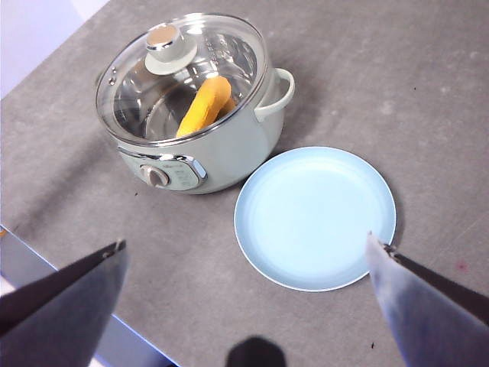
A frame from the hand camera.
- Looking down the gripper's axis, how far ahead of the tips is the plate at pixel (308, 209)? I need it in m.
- 0.294 metres
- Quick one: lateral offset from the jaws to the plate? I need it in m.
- right by 0.077 metres
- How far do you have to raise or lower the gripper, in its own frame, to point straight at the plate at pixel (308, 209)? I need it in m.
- down by 0.125 metres
